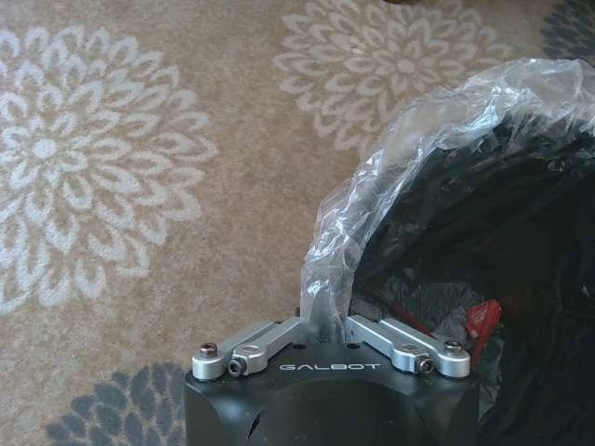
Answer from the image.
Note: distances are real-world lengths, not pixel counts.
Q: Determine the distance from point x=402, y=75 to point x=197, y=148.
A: Somewhere around 14.6 inches.
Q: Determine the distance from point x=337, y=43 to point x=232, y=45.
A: Somewhere around 7.1 inches.
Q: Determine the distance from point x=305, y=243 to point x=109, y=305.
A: Somewhere around 10.1 inches.
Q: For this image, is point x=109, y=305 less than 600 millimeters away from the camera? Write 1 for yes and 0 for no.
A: 1
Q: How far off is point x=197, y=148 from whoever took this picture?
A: Its depth is about 20.9 inches.
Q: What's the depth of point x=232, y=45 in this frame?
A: It's about 23.8 inches away.
